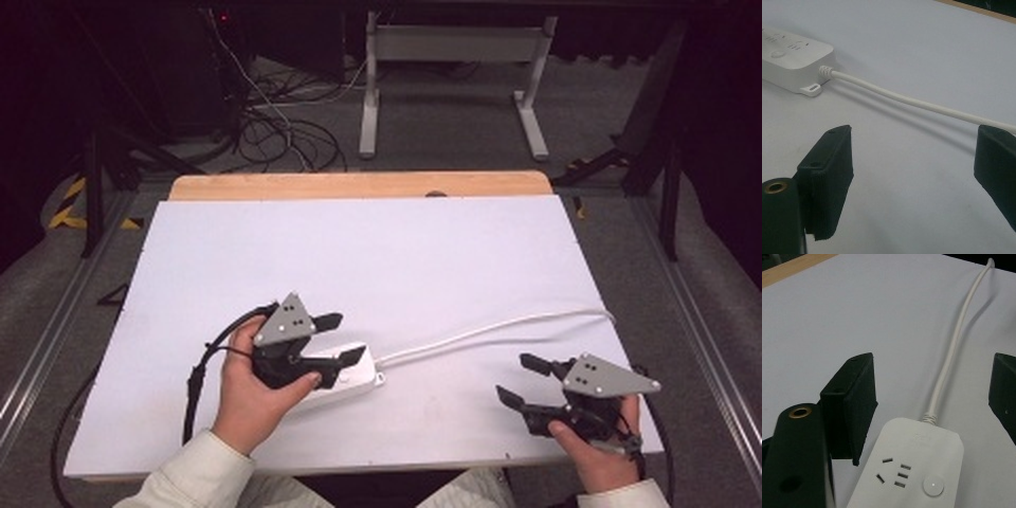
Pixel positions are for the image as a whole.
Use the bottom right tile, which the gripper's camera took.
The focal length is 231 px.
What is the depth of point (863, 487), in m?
0.16
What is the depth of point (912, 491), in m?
0.16
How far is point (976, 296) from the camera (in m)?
0.39
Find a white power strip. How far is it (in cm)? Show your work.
Location: (908, 471)
Endpoints: (867, 461), (959, 476)
Size in the image = sqrt((959 - 867)^2 + (476 - 461)^2) = 93 px
Physical size ≈ 6.8 cm
Depth = focal length * physical size / size in the image = 231 * 6.8 / 93 = 16.9 cm
